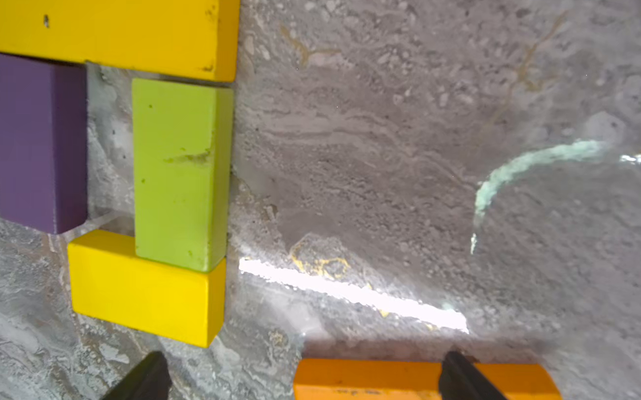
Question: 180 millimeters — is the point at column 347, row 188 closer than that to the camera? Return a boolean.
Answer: True

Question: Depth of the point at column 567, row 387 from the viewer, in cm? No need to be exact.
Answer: The point at column 567, row 387 sits about 12 centimeters away.

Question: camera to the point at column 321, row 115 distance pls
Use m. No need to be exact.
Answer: Depth: 0.11 meters.

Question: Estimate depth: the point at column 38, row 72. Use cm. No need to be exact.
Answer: That's 11 centimeters.

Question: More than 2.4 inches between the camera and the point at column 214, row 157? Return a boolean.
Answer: True

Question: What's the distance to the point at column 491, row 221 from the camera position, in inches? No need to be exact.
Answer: The camera is 4 inches from the point at column 491, row 221.

